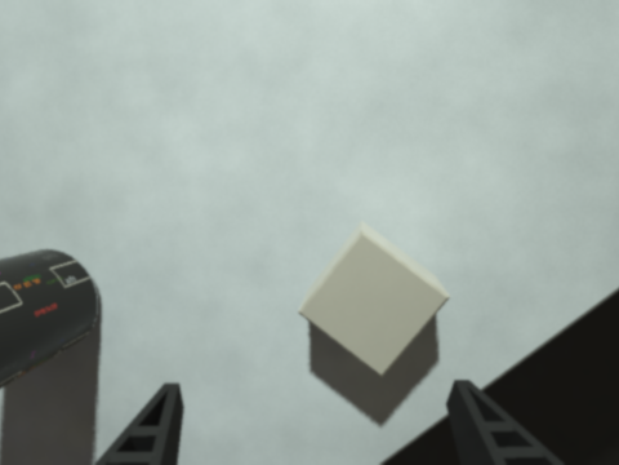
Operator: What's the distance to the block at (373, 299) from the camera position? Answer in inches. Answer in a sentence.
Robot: The block at (373, 299) appears at a camera distance of 7.4 in.
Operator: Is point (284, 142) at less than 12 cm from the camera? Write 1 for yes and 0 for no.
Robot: 0
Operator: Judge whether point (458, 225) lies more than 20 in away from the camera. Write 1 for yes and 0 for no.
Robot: 0
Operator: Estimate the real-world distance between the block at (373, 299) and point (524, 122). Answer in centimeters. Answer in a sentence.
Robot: The actual distance between the block at (373, 299) and point (524, 122) is close to 10.3 cm.
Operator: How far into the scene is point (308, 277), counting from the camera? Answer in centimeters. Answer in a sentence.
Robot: The range from the camera to point (308, 277) is 23.3 cm.
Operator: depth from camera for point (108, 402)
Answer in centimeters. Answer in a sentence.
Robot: In this image, the depth of point (108, 402) is roughly 25.3 cm.
